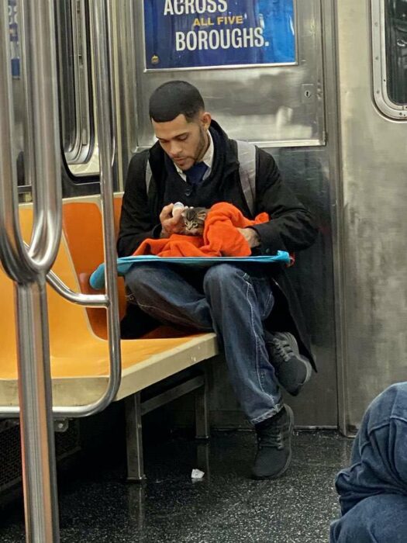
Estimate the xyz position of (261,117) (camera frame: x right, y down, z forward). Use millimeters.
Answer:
(233, -618, 8266)

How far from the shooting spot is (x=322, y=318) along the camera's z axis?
8.26 m

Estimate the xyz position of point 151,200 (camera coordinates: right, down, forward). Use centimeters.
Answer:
(-20, -27, 777)

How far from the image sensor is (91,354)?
271 inches

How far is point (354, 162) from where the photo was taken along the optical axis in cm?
801

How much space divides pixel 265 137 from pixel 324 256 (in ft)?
1.75

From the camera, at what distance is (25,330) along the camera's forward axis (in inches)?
107

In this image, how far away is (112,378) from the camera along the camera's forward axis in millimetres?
5273

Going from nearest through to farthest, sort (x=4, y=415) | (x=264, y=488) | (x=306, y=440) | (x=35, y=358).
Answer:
(x=35, y=358) < (x=4, y=415) < (x=264, y=488) < (x=306, y=440)

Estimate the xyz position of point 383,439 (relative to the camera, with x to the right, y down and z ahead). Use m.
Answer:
(0.30, 0.28, 3.46)

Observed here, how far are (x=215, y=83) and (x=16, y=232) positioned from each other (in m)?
5.78

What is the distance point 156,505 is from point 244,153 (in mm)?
1702

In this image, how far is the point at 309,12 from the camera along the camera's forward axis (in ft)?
26.3

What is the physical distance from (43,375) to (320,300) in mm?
5550

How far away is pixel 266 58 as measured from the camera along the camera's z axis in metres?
8.21

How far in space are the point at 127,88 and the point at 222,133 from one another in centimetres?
92

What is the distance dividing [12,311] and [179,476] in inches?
41.1

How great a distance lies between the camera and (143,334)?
7711 millimetres

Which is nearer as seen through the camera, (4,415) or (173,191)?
(4,415)

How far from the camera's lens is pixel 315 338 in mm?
8281

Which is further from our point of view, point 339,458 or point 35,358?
point 339,458

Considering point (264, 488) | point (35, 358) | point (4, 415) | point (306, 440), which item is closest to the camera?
point (35, 358)
